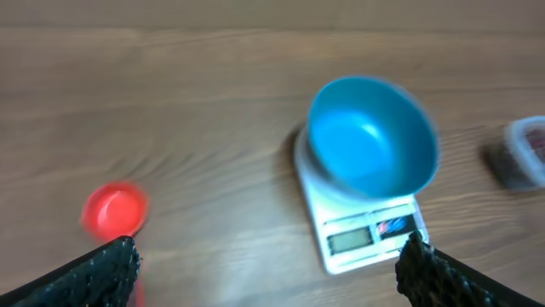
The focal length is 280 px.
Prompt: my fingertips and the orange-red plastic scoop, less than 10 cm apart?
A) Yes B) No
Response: B)

